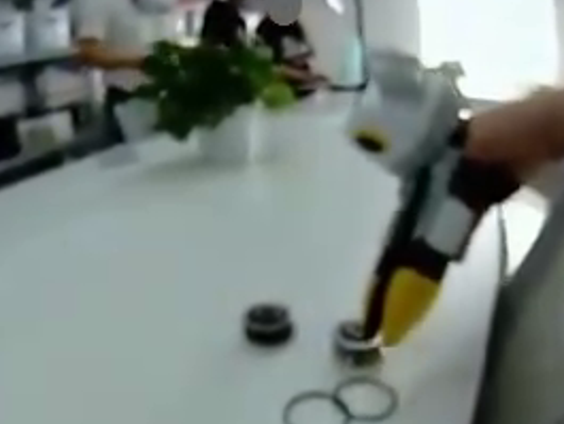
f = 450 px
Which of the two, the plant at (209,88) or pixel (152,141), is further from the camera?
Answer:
Pixel (152,141).
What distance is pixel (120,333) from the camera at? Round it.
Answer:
About 15 inches.
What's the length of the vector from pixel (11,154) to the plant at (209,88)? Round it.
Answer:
About 69 inches.
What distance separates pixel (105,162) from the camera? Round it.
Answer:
About 46 inches.
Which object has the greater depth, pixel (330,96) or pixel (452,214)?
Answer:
Pixel (330,96).
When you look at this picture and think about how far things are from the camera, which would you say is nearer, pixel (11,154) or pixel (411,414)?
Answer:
Pixel (411,414).
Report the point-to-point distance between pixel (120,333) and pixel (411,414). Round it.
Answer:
About 10 inches.
